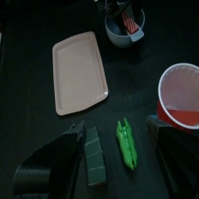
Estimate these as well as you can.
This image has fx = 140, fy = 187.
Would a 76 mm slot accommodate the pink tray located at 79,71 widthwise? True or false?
False.
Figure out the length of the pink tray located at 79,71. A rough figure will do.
About 23 cm.
